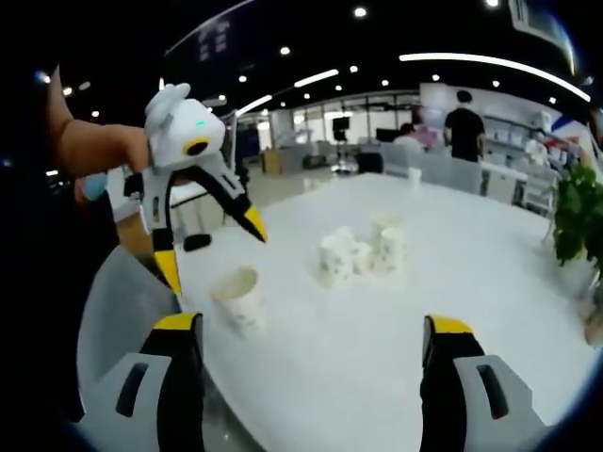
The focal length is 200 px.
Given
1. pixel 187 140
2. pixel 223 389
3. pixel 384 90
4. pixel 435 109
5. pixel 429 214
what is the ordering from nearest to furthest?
pixel 187 140
pixel 223 389
pixel 429 214
pixel 435 109
pixel 384 90

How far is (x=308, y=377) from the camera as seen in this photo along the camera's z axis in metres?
0.210

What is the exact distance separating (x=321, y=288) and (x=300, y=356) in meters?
0.152

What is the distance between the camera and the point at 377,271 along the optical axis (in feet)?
1.318

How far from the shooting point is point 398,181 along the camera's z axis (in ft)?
3.615

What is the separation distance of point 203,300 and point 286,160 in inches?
234.65

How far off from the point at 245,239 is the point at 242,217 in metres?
0.339

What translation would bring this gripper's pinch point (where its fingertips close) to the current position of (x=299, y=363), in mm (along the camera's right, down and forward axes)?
(-26, 133, 105)

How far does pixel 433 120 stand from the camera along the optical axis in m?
2.422

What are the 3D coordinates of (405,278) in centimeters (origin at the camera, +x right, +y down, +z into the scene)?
(19.7, 10.4, 36.9)

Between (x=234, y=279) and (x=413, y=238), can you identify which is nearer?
(x=234, y=279)

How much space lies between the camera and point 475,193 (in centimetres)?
83.8

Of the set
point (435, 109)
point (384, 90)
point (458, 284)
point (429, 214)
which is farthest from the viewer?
point (384, 90)

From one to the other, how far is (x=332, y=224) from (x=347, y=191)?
0.383m

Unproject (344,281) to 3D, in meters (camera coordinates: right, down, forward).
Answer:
(0.068, 0.104, 0.377)

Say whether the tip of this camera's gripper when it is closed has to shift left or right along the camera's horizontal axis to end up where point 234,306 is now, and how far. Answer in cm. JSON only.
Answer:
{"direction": "left", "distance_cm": 11.3}

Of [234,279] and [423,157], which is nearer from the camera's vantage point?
[234,279]

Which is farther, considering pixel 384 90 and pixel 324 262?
pixel 384 90

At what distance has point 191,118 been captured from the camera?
0.155 m

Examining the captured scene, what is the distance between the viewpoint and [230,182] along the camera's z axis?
0.258 metres

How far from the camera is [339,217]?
67.4 cm

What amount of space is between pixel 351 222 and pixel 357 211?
0.104 metres

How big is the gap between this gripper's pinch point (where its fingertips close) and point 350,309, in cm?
21.7

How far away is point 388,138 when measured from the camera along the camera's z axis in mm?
5121

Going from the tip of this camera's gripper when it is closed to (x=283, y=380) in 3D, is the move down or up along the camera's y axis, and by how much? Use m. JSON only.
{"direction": "down", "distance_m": 0.147}

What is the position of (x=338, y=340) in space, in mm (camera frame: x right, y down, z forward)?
(43, 168, 263)

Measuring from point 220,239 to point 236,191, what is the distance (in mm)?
389
